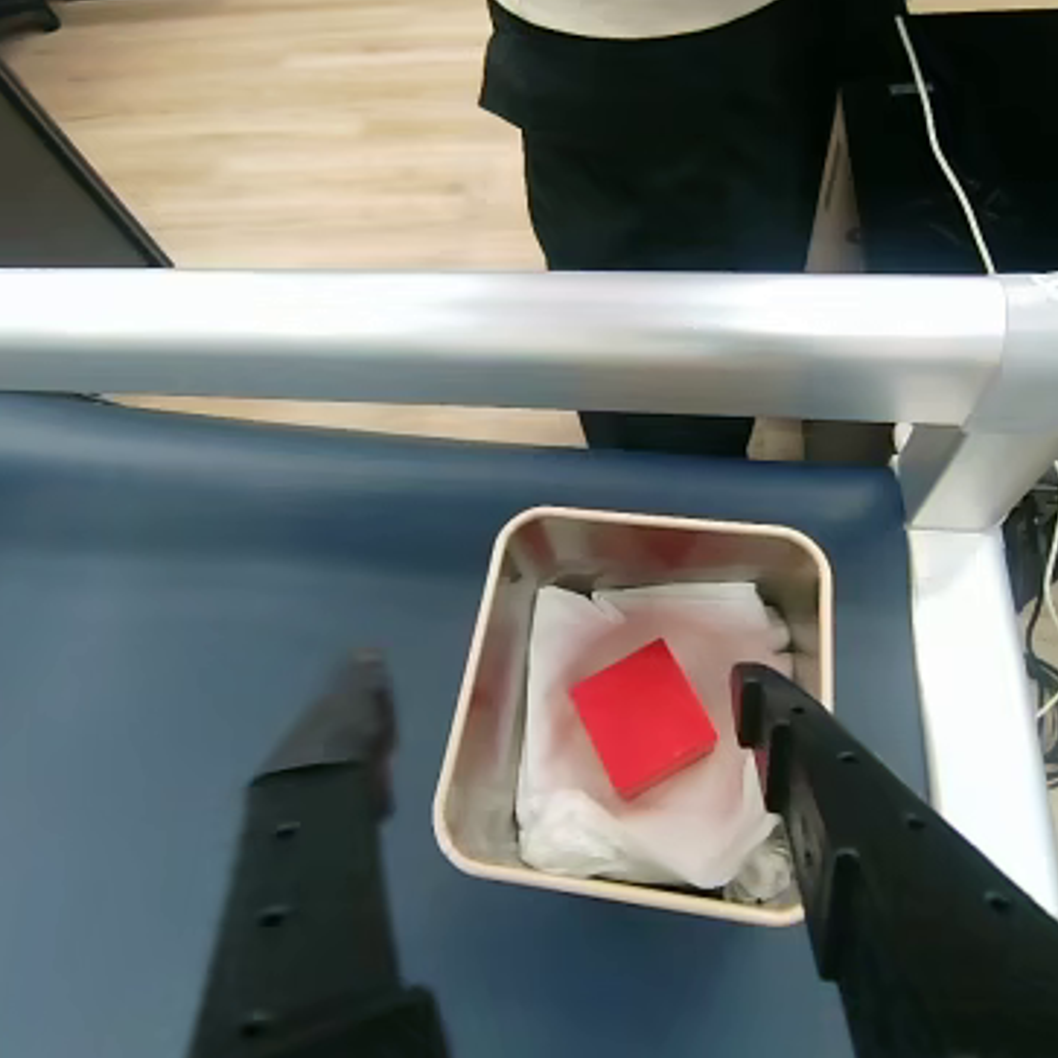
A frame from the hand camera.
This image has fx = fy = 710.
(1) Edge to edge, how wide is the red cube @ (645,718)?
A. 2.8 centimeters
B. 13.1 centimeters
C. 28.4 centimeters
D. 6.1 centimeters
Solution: A
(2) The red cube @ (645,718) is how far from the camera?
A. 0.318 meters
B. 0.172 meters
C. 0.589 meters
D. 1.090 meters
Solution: B
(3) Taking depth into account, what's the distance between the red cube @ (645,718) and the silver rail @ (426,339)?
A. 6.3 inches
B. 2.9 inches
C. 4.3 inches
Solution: C
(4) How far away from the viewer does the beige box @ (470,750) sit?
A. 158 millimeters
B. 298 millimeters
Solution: A
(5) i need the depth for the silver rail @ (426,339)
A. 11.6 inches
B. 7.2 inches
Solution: B
